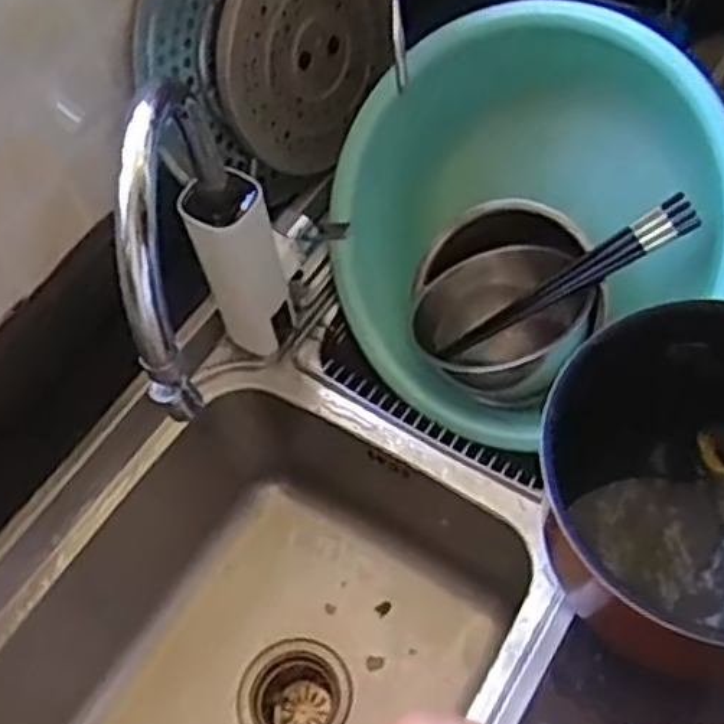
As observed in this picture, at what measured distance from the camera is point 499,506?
775 mm

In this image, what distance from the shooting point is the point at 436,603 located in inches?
36.16

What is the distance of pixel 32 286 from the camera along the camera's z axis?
0.76 m

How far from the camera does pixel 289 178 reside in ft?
2.87

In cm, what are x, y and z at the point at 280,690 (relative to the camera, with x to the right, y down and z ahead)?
(-8.2, 33.4, 95.0)

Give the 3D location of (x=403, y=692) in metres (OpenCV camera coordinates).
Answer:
(0.040, 0.318, 0.886)

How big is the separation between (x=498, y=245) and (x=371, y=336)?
0.487 feet

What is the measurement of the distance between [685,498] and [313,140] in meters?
0.47

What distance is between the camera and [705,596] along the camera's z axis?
0.66m

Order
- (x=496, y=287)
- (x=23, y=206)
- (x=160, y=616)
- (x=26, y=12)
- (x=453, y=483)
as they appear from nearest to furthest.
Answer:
(x=26, y=12), (x=23, y=206), (x=453, y=483), (x=496, y=287), (x=160, y=616)

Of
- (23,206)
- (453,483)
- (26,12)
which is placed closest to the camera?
(26,12)

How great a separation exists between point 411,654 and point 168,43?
59.7 cm

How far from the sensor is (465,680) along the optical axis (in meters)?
0.88

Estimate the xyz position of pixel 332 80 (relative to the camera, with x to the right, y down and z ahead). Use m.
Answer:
(-0.028, -0.271, 0.878)

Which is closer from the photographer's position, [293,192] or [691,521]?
[691,521]

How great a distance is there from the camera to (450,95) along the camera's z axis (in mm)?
823

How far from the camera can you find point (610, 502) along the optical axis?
2.314 ft

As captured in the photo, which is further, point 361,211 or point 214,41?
point 361,211

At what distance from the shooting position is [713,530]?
678 mm

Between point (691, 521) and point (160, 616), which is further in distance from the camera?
point (160, 616)

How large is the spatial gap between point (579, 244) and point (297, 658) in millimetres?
492

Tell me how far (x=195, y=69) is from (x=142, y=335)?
1.057 ft

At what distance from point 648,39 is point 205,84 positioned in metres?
0.37
